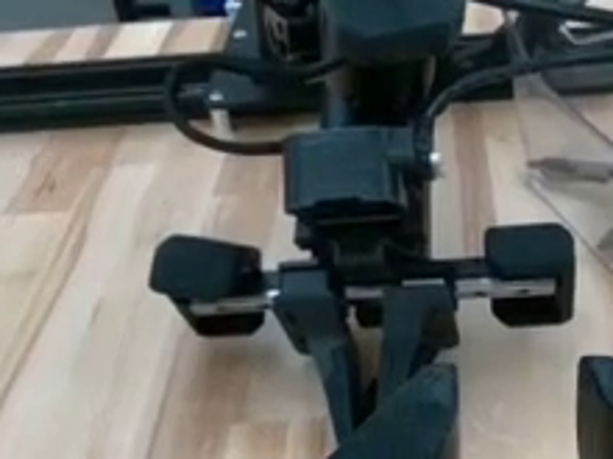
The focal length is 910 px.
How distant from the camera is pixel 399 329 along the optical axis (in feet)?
1.276

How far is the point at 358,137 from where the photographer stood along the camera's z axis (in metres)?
0.381

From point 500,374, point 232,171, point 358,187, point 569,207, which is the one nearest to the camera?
point 358,187

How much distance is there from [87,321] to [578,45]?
369mm

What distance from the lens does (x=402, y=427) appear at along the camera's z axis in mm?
85

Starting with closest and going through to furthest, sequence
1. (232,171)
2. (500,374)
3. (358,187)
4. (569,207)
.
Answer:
(358,187) → (500,374) → (569,207) → (232,171)

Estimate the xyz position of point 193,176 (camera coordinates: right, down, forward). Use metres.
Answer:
(-0.072, -0.035, 0.619)

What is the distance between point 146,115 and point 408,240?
33.8cm

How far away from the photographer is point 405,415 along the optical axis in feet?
0.277

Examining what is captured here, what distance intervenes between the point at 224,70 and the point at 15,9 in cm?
307.5

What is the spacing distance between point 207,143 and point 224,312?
0.680 feet

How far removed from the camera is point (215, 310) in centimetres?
43.3

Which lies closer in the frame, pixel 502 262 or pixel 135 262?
pixel 502 262

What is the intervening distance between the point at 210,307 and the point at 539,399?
0.159 m

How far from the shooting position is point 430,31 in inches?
14.62

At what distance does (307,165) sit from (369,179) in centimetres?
2.9

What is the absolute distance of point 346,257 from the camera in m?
0.403

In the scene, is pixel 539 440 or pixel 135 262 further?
pixel 135 262

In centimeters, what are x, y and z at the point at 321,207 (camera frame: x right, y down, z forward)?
(0.8, -0.9, 38.1)

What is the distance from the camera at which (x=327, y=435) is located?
41.0 cm

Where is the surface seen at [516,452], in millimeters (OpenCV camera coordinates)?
(92, 98, 385)

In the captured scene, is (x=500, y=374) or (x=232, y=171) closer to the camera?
(x=500, y=374)

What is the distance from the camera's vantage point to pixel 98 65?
0.746 metres
